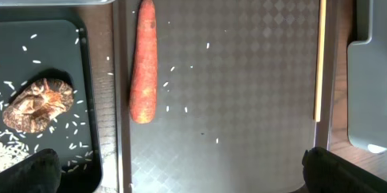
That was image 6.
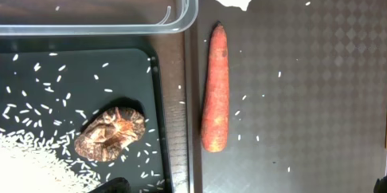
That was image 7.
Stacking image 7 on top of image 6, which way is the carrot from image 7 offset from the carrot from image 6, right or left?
Right

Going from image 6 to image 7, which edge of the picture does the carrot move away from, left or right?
Left

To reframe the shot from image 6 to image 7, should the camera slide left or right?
Left

